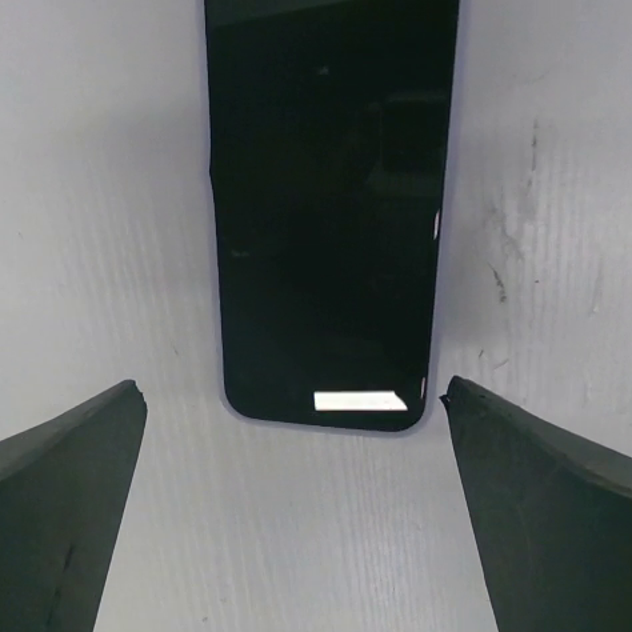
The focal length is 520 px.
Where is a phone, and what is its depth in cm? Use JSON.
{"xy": [330, 94], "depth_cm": 15.0}
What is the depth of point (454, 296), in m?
0.173
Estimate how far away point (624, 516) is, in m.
0.068
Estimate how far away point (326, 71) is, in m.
0.148
